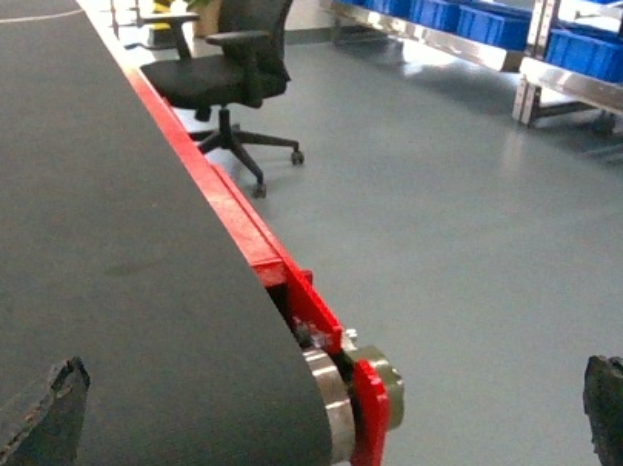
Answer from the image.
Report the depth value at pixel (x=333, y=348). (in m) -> 0.479
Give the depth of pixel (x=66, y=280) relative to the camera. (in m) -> 0.505
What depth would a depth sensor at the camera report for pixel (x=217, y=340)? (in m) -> 0.448
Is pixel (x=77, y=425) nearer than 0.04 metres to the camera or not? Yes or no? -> No
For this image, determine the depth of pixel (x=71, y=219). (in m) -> 0.600
